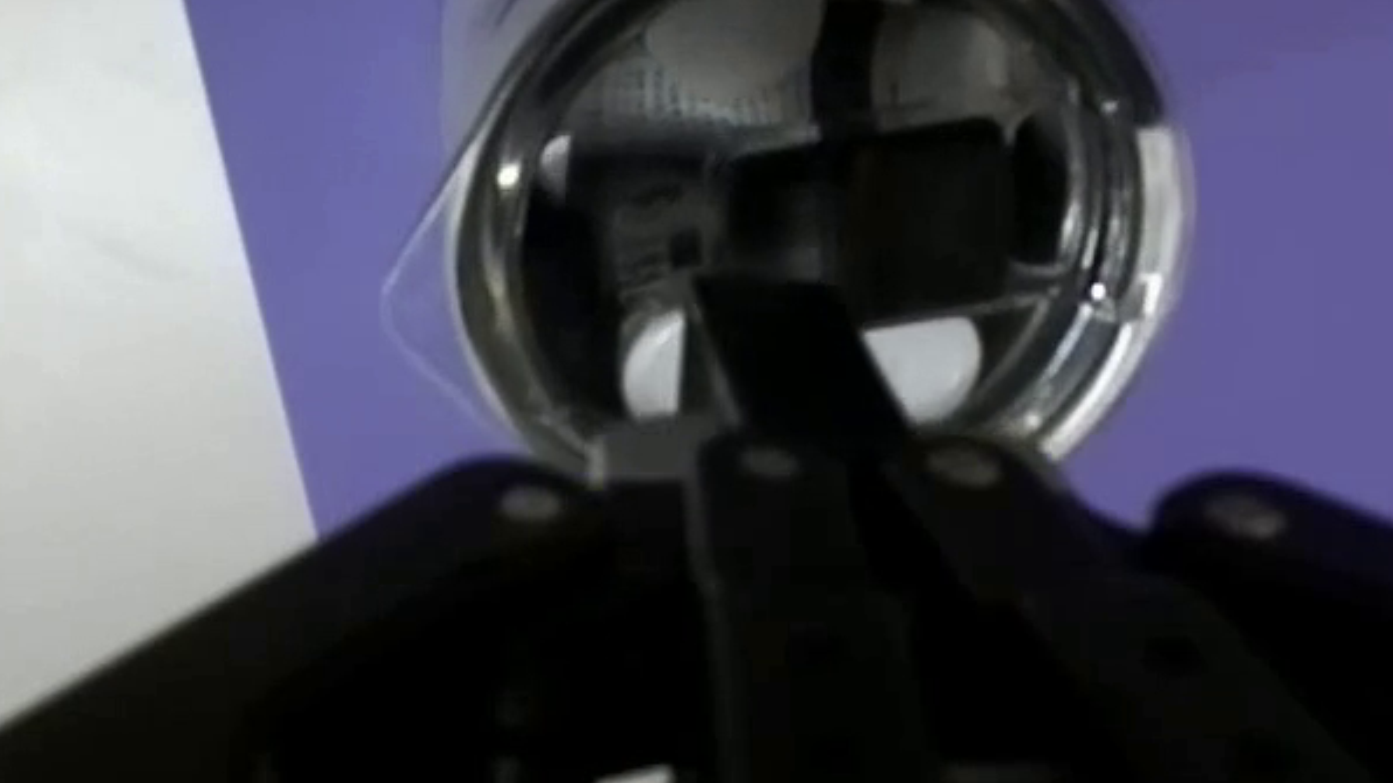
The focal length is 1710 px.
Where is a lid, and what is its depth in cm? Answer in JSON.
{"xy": [833, 101], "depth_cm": 20.2}
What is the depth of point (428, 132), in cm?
29.5
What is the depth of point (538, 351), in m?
0.203
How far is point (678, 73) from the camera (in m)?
0.198
